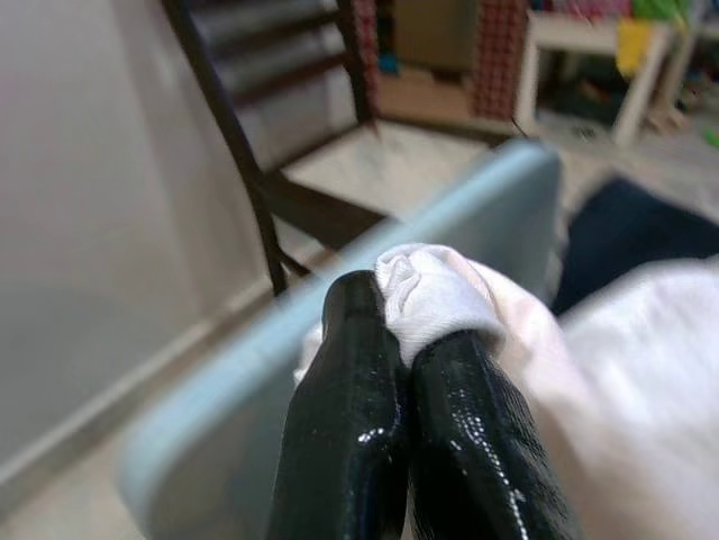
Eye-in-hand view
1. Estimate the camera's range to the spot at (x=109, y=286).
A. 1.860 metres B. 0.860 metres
B. 0.860 metres
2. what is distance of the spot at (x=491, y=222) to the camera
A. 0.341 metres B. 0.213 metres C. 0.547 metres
A. 0.341 metres
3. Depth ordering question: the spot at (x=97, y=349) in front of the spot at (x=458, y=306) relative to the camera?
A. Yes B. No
B. No
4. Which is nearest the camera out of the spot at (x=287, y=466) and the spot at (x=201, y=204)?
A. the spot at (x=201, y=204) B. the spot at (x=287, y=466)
B. the spot at (x=287, y=466)
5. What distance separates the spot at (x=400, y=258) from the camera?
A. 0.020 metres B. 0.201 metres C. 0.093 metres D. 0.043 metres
C. 0.093 metres
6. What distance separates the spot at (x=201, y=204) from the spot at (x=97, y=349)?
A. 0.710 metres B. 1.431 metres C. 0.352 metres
C. 0.352 metres
